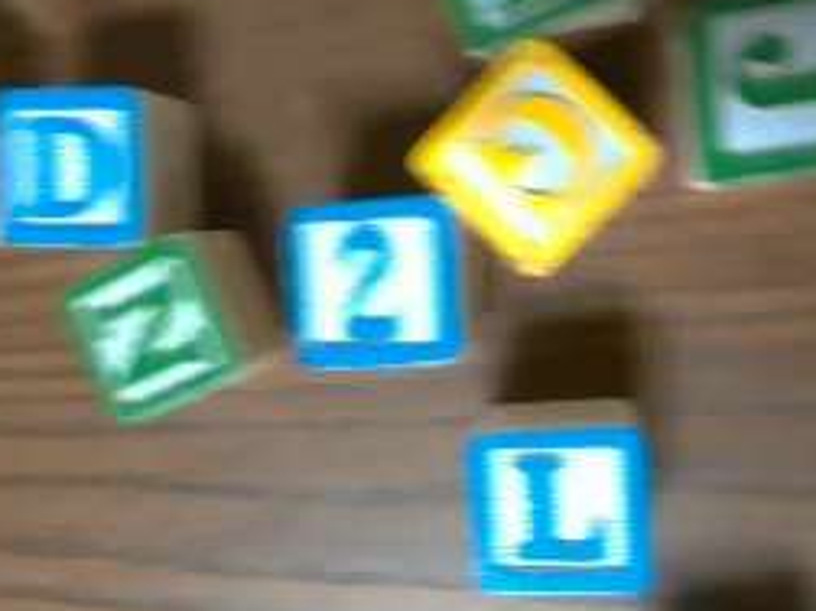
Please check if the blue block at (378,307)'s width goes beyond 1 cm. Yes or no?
Yes.
